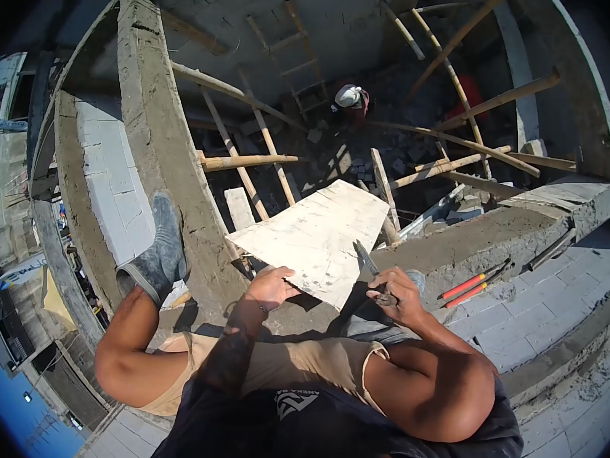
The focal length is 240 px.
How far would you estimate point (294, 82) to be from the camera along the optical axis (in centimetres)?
197.3

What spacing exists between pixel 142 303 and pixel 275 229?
1.258 feet

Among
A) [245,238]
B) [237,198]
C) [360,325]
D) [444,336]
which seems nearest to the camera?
[444,336]

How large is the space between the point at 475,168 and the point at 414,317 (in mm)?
1865

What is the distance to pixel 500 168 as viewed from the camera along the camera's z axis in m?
1.380

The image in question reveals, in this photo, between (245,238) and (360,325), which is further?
(245,238)

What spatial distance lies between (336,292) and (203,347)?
0.278m

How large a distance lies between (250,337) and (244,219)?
585 millimetres

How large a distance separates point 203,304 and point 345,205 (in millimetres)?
629

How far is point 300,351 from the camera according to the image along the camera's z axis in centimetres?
43.9

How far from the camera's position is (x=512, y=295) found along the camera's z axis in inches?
41.77

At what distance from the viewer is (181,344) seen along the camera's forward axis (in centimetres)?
36.9

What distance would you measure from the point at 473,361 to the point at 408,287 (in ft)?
0.617

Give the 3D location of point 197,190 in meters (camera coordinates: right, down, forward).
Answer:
(-0.359, -0.129, 0.719)

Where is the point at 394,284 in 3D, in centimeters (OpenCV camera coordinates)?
(15.1, 9.4, 37.0)

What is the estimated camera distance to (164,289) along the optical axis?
0.464 metres

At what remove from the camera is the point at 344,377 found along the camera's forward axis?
304 mm

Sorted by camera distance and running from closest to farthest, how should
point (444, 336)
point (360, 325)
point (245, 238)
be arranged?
1. point (444, 336)
2. point (360, 325)
3. point (245, 238)

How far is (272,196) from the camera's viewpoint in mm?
3566

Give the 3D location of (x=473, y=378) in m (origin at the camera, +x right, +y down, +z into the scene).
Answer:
(0.175, 0.156, 0.159)

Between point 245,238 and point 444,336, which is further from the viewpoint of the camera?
point 245,238

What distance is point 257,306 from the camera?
0.387 metres
